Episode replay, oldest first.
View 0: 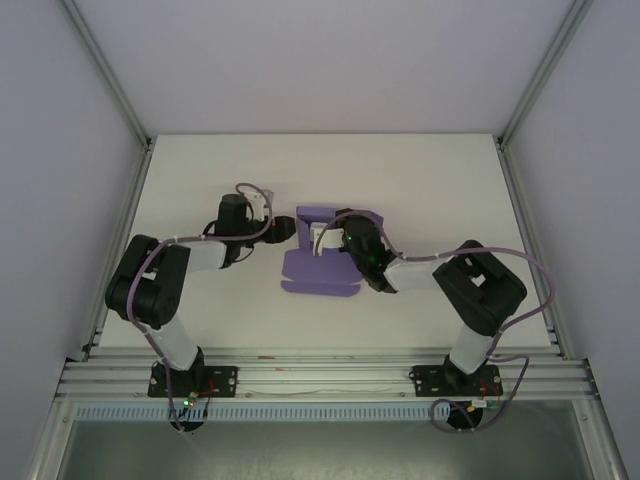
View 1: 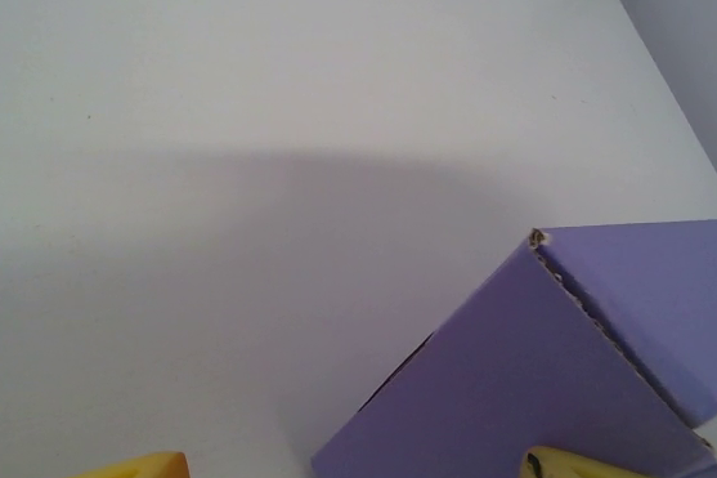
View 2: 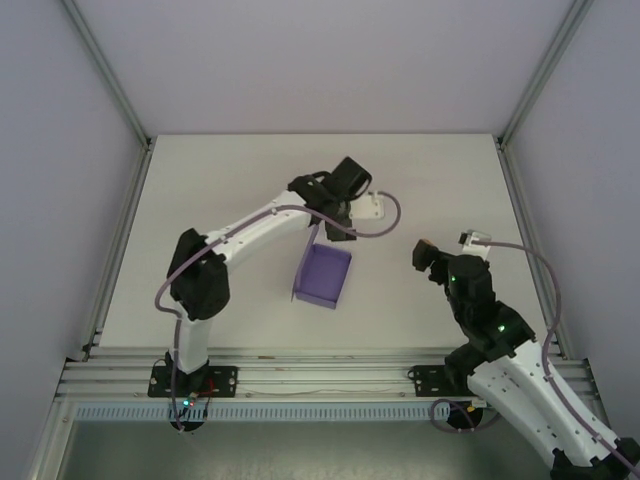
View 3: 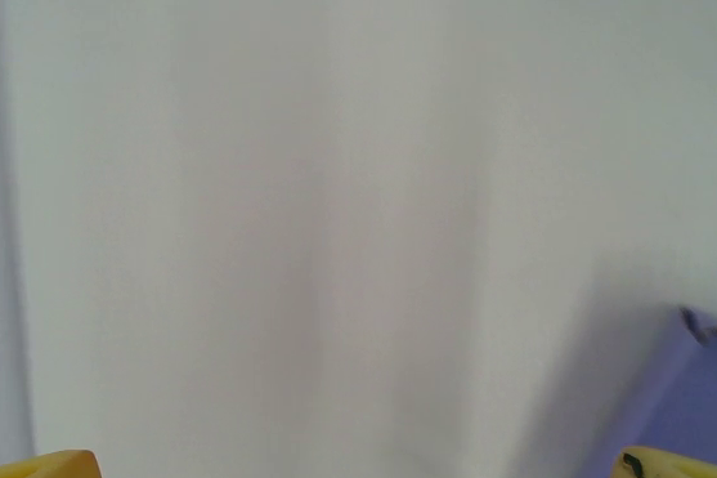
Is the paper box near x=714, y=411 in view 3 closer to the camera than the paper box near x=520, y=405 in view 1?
Nope
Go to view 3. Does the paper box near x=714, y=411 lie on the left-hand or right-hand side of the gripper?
right
